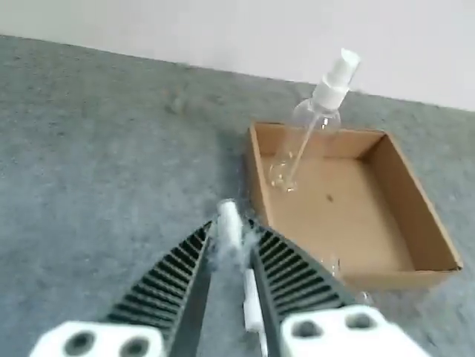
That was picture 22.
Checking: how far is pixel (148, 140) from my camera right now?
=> 0.346 m from the camera.
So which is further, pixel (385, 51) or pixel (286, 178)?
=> Pixel (385, 51) sits farther back.
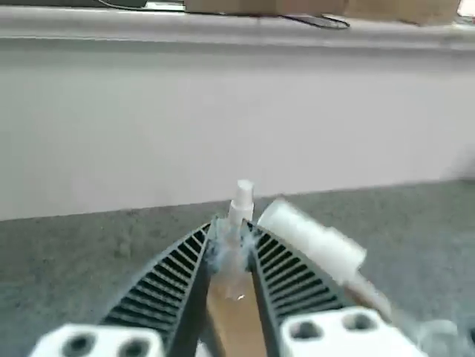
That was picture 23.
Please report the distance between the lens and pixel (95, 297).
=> It's about 0.367 m away.
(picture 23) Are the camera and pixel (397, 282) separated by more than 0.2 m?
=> yes
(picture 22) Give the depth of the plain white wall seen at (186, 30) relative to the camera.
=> Somewhere near 0.407 m.
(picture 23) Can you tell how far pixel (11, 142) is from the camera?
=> 0.413 m from the camera.
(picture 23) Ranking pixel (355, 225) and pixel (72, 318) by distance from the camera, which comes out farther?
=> Pixel (355, 225) is further away.
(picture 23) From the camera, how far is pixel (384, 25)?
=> Close to 0.373 m.
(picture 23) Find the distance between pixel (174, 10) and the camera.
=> Around 0.341 m.
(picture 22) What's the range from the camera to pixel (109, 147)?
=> It's 0.331 m away.
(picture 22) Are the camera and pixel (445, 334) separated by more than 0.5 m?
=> no
